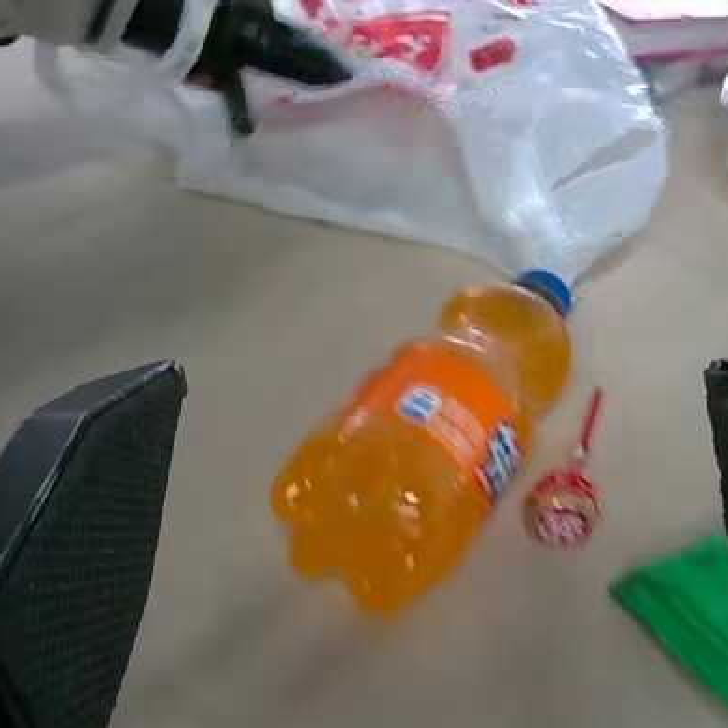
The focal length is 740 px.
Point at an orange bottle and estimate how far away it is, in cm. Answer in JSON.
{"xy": [385, 495], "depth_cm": 21.3}
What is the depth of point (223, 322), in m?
0.33
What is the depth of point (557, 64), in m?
0.40
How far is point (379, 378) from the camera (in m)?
0.25
